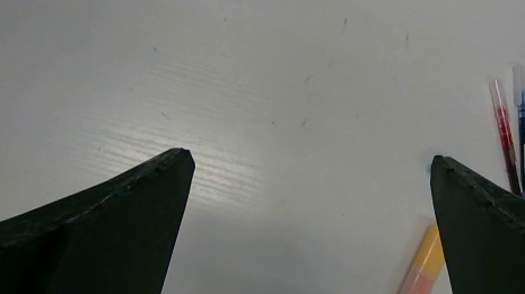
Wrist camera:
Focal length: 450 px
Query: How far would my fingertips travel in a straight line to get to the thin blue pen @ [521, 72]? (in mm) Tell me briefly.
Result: 379 mm, roughly.
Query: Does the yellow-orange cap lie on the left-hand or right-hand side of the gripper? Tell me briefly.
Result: Should be right.
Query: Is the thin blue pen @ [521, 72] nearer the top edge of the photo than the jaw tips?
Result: Yes.
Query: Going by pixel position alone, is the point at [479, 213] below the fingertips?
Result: Yes.
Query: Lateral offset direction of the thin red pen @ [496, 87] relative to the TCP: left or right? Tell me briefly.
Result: right
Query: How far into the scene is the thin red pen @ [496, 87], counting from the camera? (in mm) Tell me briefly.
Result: About 449 mm from the camera.
